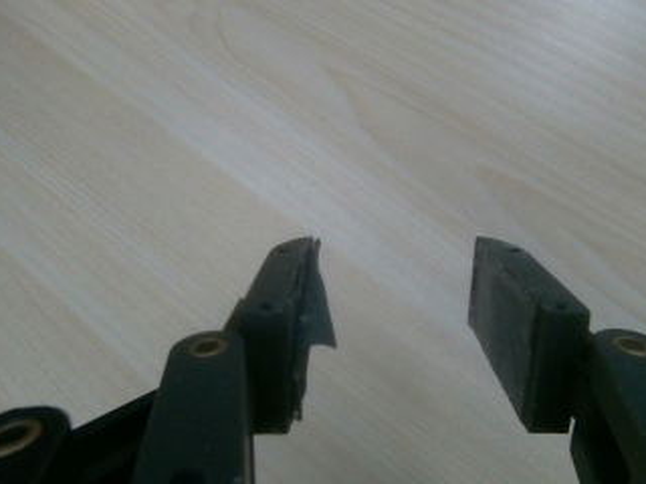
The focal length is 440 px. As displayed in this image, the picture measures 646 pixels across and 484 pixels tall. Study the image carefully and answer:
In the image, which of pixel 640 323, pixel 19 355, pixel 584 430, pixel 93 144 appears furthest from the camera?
pixel 93 144

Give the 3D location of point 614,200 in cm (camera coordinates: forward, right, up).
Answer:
(17.2, 12.1, 1.7)

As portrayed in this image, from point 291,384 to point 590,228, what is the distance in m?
0.150

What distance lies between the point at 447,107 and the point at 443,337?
0.103 m

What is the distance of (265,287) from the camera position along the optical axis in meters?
0.082

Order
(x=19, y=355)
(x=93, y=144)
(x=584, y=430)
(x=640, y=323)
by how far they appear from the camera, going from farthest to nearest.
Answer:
(x=93, y=144) → (x=19, y=355) → (x=640, y=323) → (x=584, y=430)

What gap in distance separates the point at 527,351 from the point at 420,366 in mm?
92

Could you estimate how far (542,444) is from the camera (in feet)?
0.481

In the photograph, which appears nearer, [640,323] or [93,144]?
[640,323]

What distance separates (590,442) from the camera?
0.064 m

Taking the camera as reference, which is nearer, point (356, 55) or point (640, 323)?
point (640, 323)

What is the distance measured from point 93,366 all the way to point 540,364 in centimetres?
16.2

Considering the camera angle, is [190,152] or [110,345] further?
[190,152]

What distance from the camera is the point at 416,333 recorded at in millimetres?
164

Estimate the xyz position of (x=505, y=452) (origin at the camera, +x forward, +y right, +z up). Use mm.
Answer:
(147, 63, -73)

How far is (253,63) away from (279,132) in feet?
0.135

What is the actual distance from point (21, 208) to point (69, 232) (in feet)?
0.088

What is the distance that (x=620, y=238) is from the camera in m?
0.167

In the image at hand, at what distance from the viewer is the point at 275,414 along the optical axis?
0.075 meters

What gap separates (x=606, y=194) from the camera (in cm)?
17.4

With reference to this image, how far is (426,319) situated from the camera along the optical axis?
6.50 inches

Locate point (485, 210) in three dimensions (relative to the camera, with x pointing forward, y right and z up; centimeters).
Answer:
(17.7, 6.7, 1.3)

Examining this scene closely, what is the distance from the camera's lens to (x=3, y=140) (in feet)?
0.694
